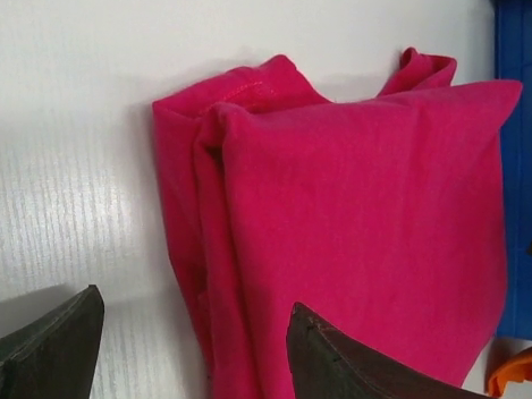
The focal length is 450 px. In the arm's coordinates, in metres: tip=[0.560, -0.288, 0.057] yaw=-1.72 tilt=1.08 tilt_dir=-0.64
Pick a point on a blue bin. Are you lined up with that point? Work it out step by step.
Blue bin: pixel (528, 151)
Where the gripper would land, going straight down: (146, 308)
Error right in the image ≈ 0.375 m
Error up in the image ≈ 0.115 m
Image right, in the arm's axes = (cos(yaw), sin(yaw)) = (cos(-1.72), sin(-1.72)) = (-0.149, -0.989)
Image up, in the arm's axes = (-sin(yaw), cos(yaw)) = (0.989, -0.149)
Move = error right × image right + error up × image up = 0.375 × (-0.149, -0.989) + 0.115 × (0.989, -0.149) = (0.058, -0.388) m
Target = tip + move = (0.560, -0.288) + (0.058, -0.388) = (0.618, -0.676) m
Distance to move = √(0.058² + (-0.388)²) = 0.392 m
Lined up (within 0.02 m)? 0.392 ≥ 0.02, so no
